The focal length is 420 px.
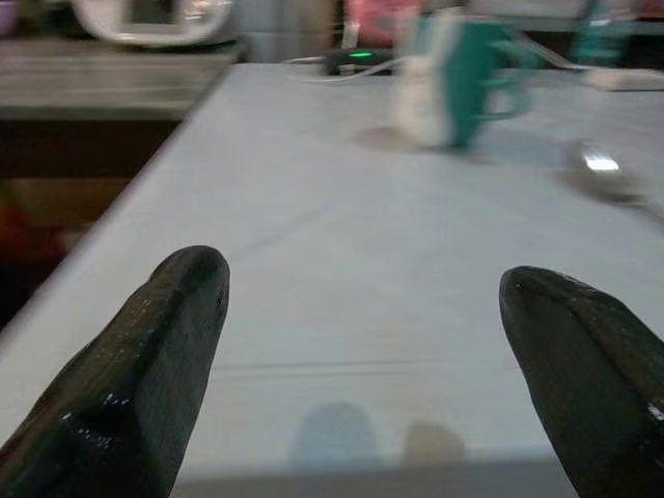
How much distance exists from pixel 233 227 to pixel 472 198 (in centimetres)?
15.3

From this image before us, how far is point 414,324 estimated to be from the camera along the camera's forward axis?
0.169 metres

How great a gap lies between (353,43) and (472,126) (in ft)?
1.576

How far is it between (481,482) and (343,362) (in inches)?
2.22

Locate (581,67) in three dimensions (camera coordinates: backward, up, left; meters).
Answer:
(-0.781, 0.331, -0.460)

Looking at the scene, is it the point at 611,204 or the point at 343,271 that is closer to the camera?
the point at 343,271

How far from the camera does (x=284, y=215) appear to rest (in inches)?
9.73

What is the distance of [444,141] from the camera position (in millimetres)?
337

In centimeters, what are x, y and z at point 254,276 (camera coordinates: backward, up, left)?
(-19.4, -1.4, 3.6)

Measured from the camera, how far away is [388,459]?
0.119 m

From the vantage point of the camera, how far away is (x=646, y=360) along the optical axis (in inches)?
2.45

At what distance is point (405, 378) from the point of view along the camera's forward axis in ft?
0.475

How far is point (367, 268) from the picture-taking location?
20.2 centimetres

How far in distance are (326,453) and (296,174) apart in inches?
8.51

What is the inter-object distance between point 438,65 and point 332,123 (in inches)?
5.42

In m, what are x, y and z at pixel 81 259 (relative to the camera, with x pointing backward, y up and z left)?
(-0.208, -0.007, 0.125)

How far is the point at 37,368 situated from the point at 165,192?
15.0 centimetres

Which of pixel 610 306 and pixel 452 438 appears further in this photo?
pixel 452 438

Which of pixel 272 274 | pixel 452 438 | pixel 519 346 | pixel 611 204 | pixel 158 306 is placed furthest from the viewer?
pixel 611 204

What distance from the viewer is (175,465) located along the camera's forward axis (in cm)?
7.3

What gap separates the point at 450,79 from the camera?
0.308 meters

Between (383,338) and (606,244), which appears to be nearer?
(383,338)

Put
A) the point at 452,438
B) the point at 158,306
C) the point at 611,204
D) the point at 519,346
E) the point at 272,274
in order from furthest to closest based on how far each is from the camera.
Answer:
the point at 611,204 > the point at 272,274 > the point at 452,438 > the point at 519,346 > the point at 158,306
